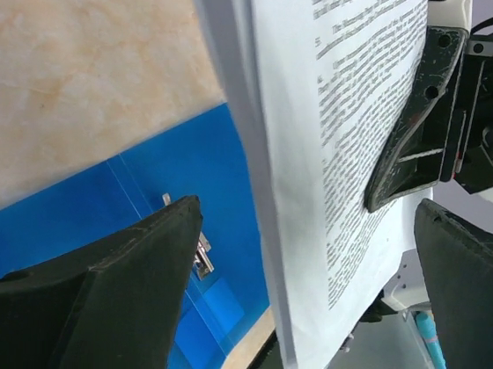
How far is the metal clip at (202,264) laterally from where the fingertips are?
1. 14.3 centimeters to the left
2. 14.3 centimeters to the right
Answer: 1
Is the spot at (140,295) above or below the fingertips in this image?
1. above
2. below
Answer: 2
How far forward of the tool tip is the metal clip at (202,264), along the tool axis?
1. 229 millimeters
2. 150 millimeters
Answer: 2
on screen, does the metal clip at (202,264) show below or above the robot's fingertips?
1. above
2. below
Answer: 2
